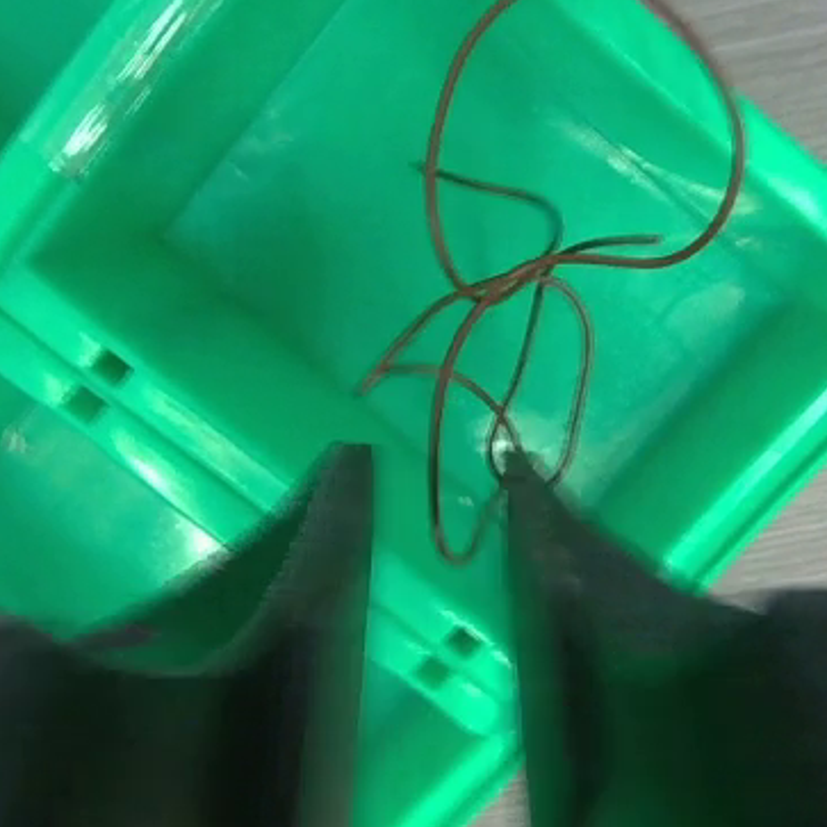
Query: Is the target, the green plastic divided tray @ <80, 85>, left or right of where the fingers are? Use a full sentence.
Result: To line up with the green plastic divided tray @ <80, 85>, the gripper must shift left.
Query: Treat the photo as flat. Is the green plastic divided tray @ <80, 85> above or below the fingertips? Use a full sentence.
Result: In the photo, the green plastic divided tray @ <80, 85> is above the fingertips.
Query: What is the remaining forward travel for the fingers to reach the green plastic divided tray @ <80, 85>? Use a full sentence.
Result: Measured along the approach axis, the fingertips are short of the green plastic divided tray @ <80, 85> by 2.2 in.
